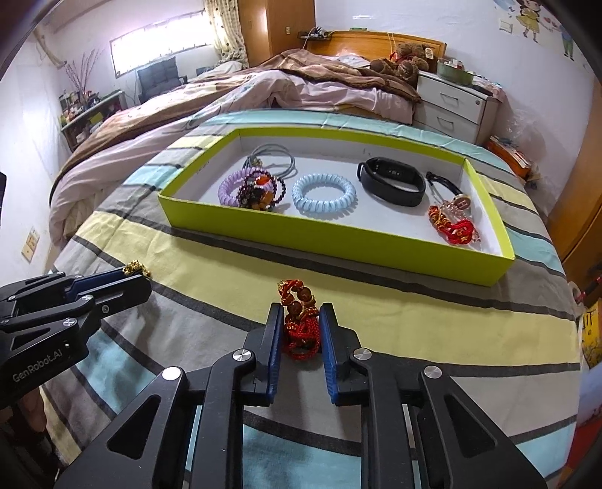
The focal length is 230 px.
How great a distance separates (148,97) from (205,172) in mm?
2564

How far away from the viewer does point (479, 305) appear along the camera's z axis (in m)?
0.125

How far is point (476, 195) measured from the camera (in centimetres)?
17.1

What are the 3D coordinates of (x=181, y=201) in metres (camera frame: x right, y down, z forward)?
(-0.089, -0.039, 0.155)

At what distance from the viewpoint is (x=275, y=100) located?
0.712 meters

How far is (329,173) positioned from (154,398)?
8.19 inches

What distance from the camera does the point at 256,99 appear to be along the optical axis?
625mm

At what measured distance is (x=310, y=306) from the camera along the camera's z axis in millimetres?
122

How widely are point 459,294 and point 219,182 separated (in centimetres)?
24.0

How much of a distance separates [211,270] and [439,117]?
129.6 cm

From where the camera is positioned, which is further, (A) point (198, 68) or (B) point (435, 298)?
(A) point (198, 68)

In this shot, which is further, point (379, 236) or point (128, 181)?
point (128, 181)

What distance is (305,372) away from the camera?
11.2 centimetres

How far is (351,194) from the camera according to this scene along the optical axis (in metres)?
0.185

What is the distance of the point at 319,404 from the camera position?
10.0 centimetres

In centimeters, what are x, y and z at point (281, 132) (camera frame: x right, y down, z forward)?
(-2.1, -14.1, 24.6)

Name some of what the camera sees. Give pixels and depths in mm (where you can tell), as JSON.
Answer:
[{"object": "blue coil tie", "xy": [324, 194]}, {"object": "black wristband", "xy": [391, 182]}, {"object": "lime-green box", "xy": [339, 245], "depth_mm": 144}, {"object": "red charm bracelet", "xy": [453, 228]}]
